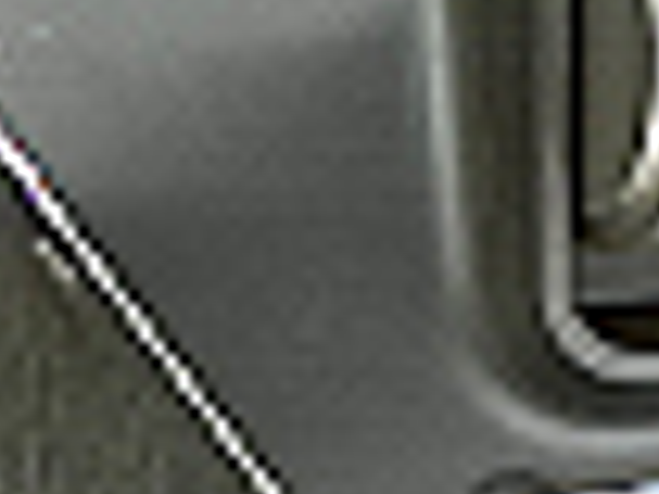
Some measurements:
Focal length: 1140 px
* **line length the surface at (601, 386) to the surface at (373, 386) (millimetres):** 87
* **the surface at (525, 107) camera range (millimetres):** 379
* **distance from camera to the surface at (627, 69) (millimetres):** 350
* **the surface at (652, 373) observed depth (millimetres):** 394
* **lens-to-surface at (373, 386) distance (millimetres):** 394
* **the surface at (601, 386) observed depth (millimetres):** 414
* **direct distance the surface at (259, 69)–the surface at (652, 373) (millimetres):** 171
